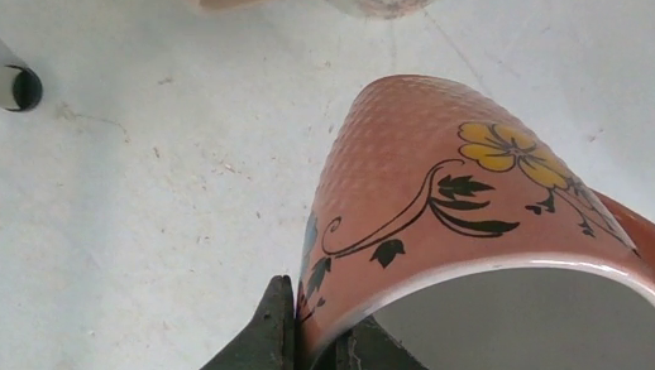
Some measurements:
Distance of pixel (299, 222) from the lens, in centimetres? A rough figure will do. 30cm
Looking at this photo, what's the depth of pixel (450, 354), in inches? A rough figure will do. 6in
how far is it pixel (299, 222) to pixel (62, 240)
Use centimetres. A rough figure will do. 13cm
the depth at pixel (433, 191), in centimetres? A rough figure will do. 11cm
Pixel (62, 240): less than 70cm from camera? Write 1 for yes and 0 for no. 1
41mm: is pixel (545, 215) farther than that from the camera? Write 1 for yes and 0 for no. 1
